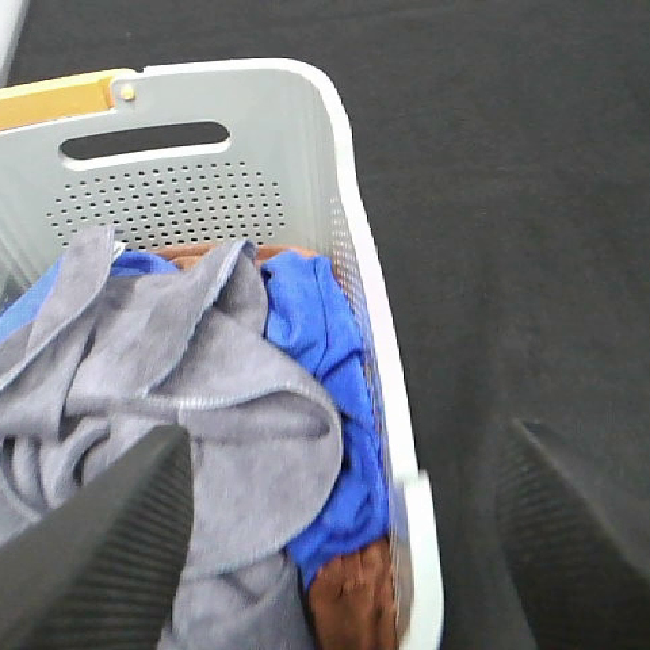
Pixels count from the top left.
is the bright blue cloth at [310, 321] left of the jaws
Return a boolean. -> True
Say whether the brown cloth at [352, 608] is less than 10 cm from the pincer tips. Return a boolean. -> False
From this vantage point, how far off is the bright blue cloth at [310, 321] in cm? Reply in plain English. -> The camera is 41.7 cm from the bright blue cloth at [310, 321].
